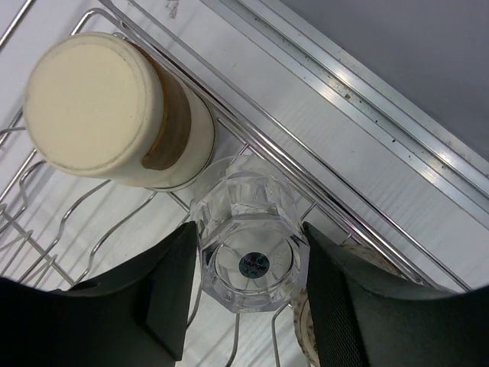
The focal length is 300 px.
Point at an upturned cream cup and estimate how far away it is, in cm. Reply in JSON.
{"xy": [100, 107], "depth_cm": 13.0}
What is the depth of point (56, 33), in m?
0.257
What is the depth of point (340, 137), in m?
0.219
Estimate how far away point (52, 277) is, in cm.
26.7
